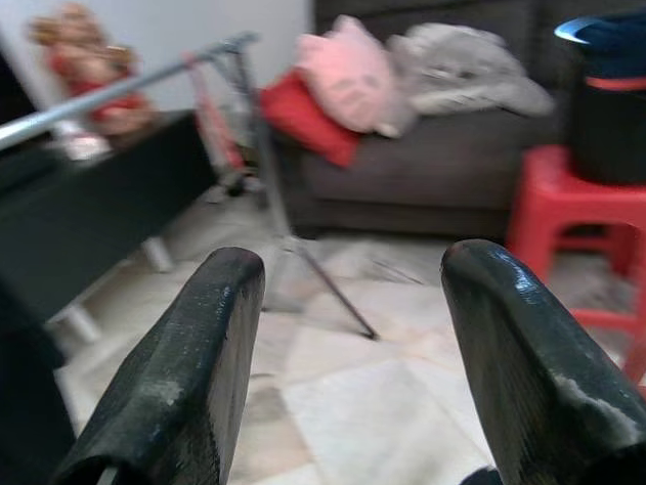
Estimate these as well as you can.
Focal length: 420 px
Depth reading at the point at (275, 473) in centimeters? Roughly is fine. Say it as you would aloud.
ninety-three centimetres

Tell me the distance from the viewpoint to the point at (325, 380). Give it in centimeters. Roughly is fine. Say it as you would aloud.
one hundred eleven centimetres

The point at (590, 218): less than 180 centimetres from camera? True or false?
true

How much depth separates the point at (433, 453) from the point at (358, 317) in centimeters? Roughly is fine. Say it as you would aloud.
twenty-seven centimetres

